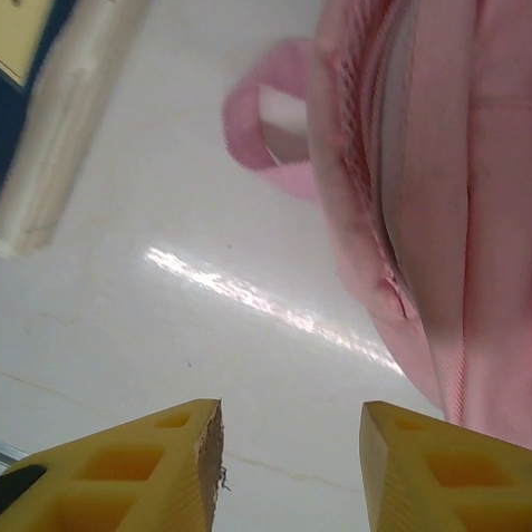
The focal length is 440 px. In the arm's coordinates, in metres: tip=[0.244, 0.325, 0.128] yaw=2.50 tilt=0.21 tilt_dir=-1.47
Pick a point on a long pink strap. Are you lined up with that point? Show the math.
Long pink strap: pixel (281, 69)
Where the gripper would land: (326, 263)
Offset right in the picture ≈ -0.020 m
Offset up in the picture ≈ 0.081 m
Picture right, in the arm's axes = (cos(yaw), sin(yaw)) = (cos(2.50), sin(2.50)) = (-0.801, 0.598)
Picture up, in the arm's axes = (-sin(yaw), cos(yaw)) = (-0.598, -0.801)
Move = offset right × picture right + offset up × picture up = -0.020 × (-0.801, 0.598) + 0.081 × (-0.598, -0.801) = (-0.032, -0.077) m
Target = tip + move = (0.244, 0.325) + (-0.032, -0.077) = (0.212, 0.248) m
Length of the move = √((-0.032)² + (-0.077)²) = 0.083 m
Lined up (within 0.02 m)? 0.083 ≥ 0.02, so no
